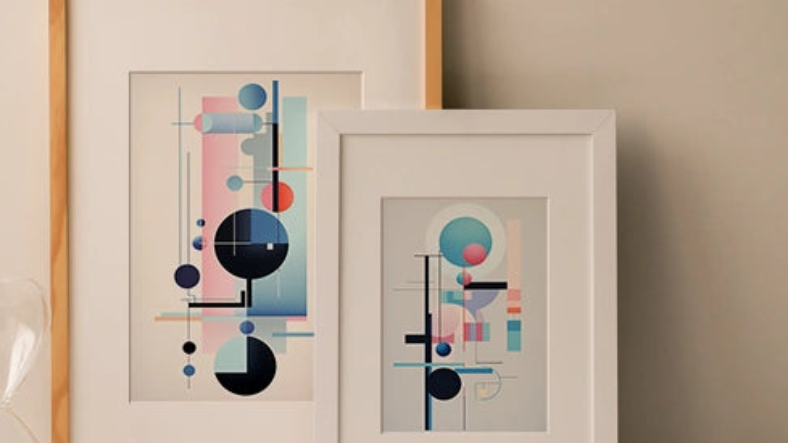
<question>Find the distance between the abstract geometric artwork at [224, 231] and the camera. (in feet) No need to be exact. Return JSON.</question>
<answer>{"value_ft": 5}</answer>
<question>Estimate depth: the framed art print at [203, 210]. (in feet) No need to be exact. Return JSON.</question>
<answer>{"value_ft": 5}</answer>
